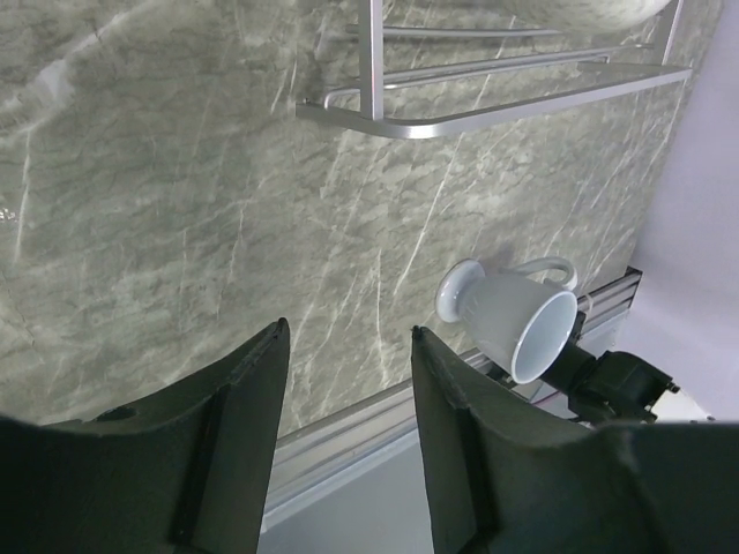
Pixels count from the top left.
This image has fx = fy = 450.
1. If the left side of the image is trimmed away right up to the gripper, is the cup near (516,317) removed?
No
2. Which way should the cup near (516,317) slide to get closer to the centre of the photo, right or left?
Left
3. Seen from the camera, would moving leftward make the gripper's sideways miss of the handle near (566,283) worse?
Yes
